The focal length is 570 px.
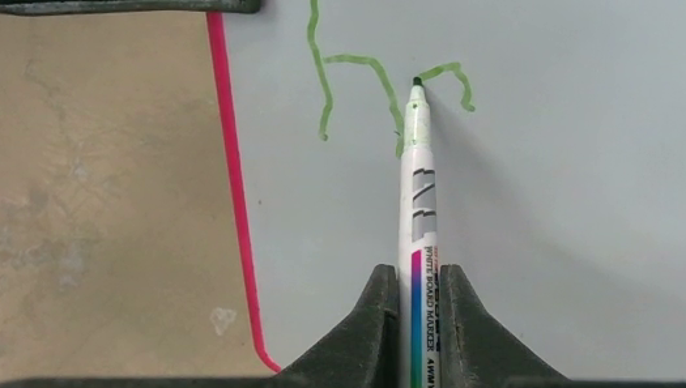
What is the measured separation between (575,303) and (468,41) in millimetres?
123

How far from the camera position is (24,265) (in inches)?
15.62

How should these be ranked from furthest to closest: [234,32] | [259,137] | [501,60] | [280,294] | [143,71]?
[143,71], [280,294], [259,137], [234,32], [501,60]

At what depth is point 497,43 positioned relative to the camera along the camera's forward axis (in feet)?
0.586

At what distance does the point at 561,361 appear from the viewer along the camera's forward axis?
0.824ft

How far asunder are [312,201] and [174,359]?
7.05 inches

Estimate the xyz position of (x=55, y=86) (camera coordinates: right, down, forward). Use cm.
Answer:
(-19.6, -7.4, 42.8)

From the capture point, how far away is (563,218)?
209 mm

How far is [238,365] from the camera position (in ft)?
1.161

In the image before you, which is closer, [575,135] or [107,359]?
[575,135]

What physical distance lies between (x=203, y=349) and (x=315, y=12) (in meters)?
0.241

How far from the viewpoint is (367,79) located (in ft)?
0.660

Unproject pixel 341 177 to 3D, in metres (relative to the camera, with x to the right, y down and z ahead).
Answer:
(0.000, -0.007, 0.231)

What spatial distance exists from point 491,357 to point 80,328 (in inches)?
13.90

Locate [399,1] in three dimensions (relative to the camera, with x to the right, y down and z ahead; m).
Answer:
(0.018, -0.061, 0.181)

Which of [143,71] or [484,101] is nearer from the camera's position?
[484,101]

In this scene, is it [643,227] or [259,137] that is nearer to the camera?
[643,227]

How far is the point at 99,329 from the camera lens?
37.6 centimetres

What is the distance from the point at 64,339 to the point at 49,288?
0.115 ft

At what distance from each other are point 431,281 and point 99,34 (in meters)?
0.385

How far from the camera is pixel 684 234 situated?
19.5cm

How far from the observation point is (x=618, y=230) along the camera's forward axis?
20.3cm

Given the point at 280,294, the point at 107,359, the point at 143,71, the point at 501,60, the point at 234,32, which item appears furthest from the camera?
the point at 143,71
